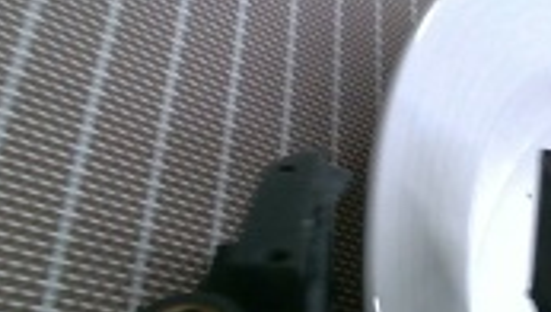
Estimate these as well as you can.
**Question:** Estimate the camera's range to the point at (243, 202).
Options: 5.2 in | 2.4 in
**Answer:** 5.2 in

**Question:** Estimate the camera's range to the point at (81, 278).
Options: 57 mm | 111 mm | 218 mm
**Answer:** 111 mm

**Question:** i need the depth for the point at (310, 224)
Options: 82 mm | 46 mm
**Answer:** 82 mm

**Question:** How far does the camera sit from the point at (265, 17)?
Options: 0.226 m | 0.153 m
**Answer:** 0.153 m

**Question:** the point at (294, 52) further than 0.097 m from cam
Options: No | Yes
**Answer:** Yes

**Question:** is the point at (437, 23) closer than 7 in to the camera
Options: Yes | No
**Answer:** Yes

